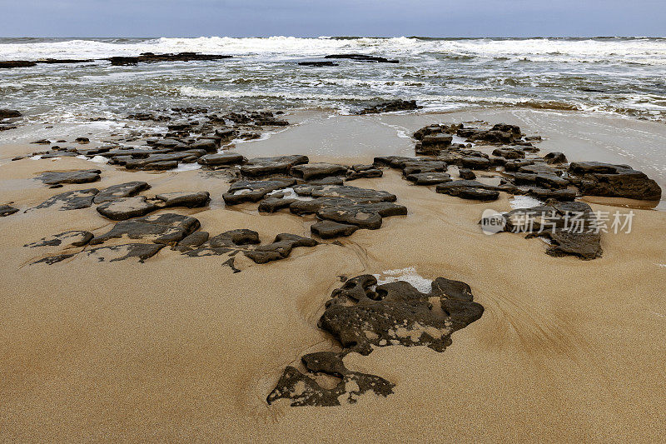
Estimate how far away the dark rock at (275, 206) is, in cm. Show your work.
Endpoints: (260, 201), (296, 201)
Real span: about 34.8 cm
Span in the image = 296 - 260 = 36 px
Focal length: about 390 px
Distance = focal length * real span / span in the image = 390 * 34.8 / 36 = 377.0 cm
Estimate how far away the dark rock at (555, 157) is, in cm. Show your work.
Endpoints: (543, 158), (566, 158)
Real span: about 32.4 cm
Span in the image = 566 - 543 = 23 px
Distance = focal length * real span / span in the image = 390 * 32.4 / 23 = 549.4 cm
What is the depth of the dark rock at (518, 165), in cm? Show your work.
Endpoints: (504, 166), (534, 163)
Real span: about 40.0 cm
Span in the image = sqrt((534 - 504)^2 + (166 - 163)^2) = 30 px
Distance = focal length * real span / span in the image = 390 * 40.0 / 30 = 520.0 cm
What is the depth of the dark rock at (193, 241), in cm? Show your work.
Endpoints: (174, 250), (208, 232)
Real span: about 29.6 cm
Span in the image = sqrt((208 - 174)^2 + (250 - 232)^2) = 38 px
Distance = focal length * real span / span in the image = 390 * 29.6 / 38 = 303.8 cm
